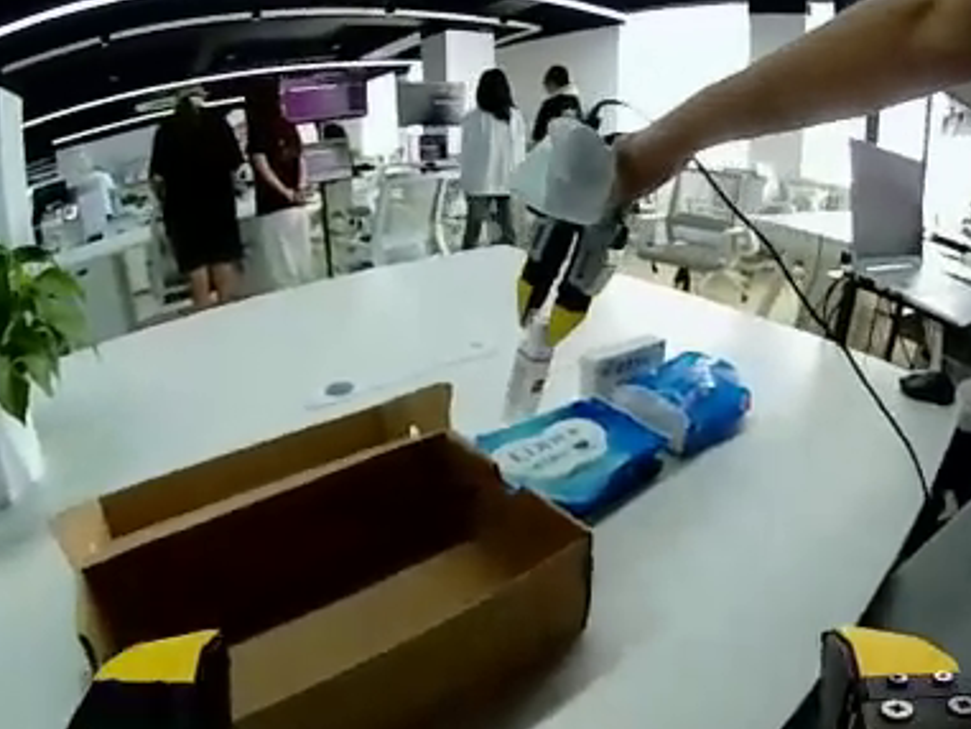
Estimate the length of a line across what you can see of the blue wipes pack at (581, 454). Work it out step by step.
Actual size ≈ 13.0 cm
Edges: (517, 423), (642, 485)
Apparent size = √((642 − 517)² + (485 − 423)²) = 140 px
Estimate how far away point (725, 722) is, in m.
0.265
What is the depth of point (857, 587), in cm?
34.7
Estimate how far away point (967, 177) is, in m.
1.377
